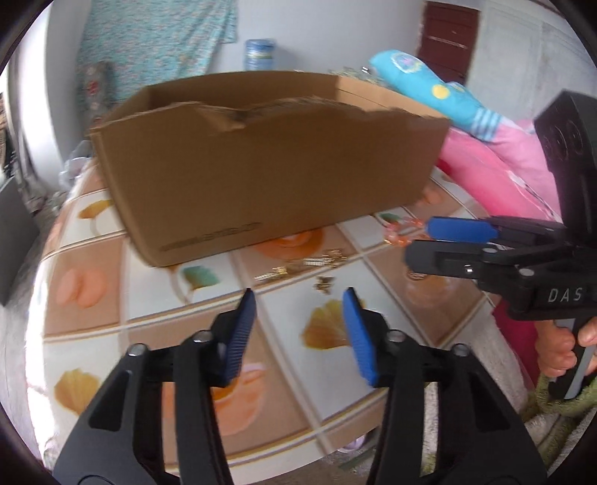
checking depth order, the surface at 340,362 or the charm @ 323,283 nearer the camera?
surface at 340,362
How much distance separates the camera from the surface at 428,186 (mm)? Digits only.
281
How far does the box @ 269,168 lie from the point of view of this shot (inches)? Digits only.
5.4
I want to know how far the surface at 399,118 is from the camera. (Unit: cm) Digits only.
14.7
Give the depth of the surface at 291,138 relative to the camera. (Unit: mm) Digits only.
127
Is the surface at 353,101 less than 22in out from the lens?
yes
